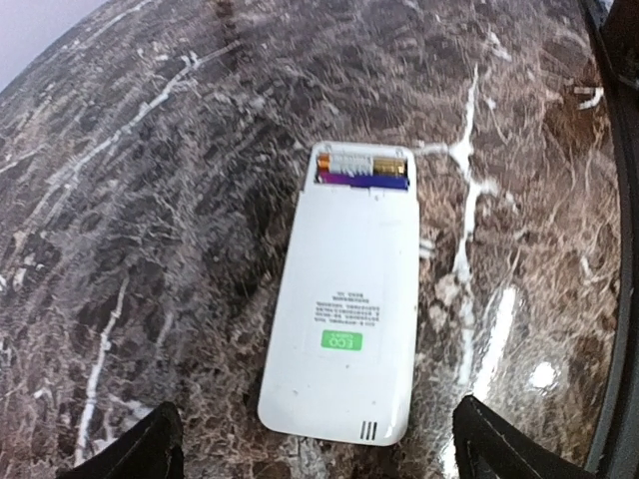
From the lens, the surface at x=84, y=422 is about 5.0 inches away.
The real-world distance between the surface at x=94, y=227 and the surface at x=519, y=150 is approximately 10.4 inches.
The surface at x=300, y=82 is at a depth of 8.7 inches.
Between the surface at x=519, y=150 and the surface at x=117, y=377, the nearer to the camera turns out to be the surface at x=117, y=377.
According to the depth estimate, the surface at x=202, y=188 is 7.2 inches from the camera.
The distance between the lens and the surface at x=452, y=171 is 6.8 inches.
